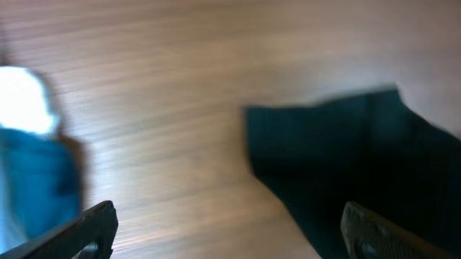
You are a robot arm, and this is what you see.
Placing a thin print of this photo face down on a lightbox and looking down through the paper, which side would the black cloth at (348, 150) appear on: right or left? left
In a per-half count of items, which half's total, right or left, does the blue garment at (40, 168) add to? left
